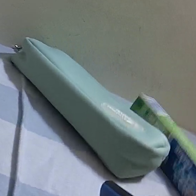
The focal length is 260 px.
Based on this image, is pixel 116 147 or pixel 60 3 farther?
pixel 60 3

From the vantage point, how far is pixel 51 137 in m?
0.208

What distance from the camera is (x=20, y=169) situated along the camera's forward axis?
16.2cm

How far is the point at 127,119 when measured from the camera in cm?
23.2

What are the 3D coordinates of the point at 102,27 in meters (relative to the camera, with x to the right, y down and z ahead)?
(0.009, -0.090, 0.330)

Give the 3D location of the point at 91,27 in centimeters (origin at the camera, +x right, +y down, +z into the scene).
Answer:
(-0.5, -9.0, 32.8)

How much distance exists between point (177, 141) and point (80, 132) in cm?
10.9

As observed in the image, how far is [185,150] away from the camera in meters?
0.257

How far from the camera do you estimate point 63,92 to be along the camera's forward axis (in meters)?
0.235

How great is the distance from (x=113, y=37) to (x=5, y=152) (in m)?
0.226

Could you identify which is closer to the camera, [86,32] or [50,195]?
[50,195]

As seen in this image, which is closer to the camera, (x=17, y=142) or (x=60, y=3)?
(x=17, y=142)

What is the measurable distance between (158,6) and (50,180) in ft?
0.857

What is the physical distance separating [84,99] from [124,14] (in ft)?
0.510

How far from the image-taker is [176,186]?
0.853 ft

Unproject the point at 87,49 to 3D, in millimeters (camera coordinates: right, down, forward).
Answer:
(-13, -64, 343)

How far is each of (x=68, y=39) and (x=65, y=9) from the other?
0.131 ft

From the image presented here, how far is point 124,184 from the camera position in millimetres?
219

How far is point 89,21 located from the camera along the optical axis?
0.323 meters

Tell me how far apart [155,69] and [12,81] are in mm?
214

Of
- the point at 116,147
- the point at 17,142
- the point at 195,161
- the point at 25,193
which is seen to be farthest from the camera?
the point at 195,161

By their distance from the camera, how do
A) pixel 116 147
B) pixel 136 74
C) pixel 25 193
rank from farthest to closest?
pixel 136 74 → pixel 116 147 → pixel 25 193

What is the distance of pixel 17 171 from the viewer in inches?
6.23
